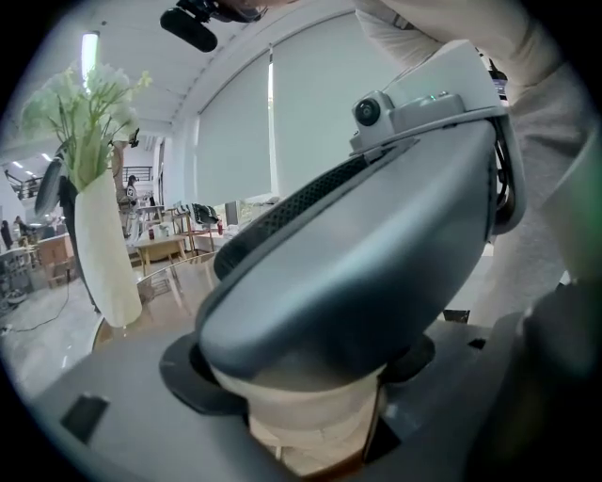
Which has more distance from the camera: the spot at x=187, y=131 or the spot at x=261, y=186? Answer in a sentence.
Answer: The spot at x=187, y=131 is the farther one.
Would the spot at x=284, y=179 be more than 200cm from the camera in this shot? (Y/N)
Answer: N
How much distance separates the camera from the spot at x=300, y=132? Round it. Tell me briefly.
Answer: Approximately 101cm.
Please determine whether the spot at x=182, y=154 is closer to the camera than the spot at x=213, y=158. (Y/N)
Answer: N
